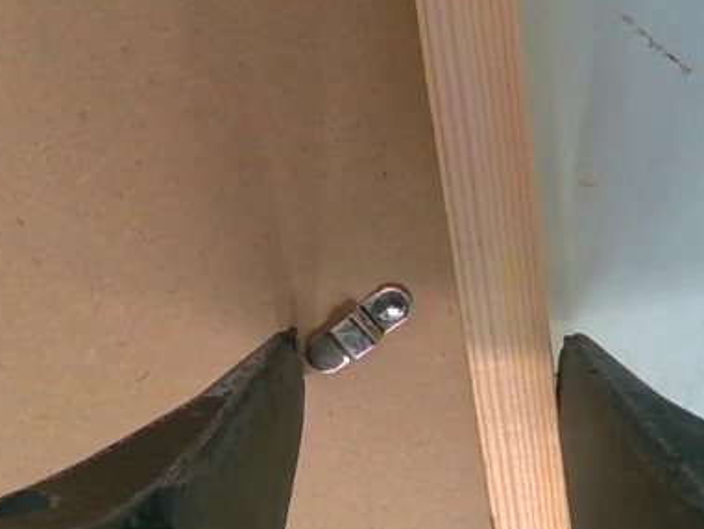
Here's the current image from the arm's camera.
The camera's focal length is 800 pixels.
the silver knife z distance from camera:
no silver knife in this image
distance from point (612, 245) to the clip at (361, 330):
5.0 centimetres
